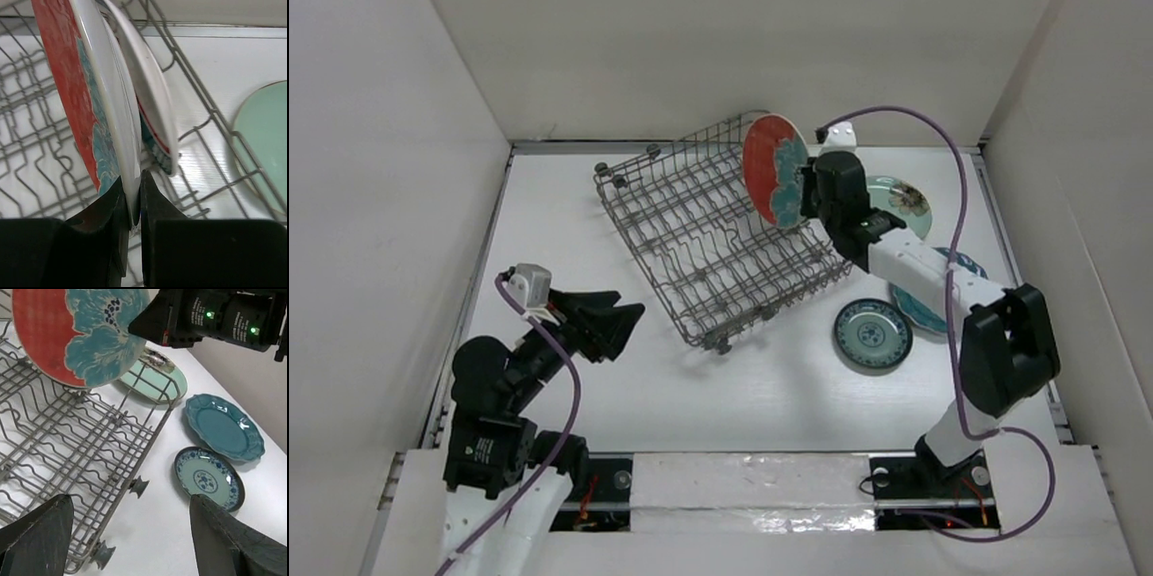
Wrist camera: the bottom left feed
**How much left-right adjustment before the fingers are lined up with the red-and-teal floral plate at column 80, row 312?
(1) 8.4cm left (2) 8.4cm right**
1

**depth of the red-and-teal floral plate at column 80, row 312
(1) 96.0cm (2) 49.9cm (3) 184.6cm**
2

